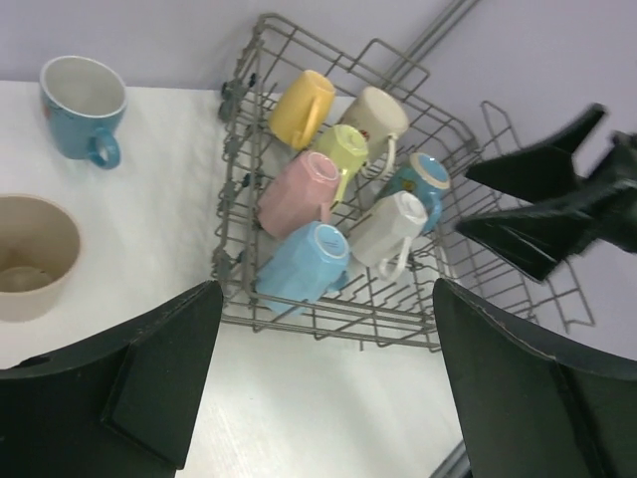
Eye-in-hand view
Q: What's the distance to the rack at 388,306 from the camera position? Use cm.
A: 64.6
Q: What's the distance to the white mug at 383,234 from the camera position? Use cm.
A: 56.3
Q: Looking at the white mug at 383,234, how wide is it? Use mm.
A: 83
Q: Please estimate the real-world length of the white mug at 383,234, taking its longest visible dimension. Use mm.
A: 128
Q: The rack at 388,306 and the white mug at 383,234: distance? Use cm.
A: 14.5
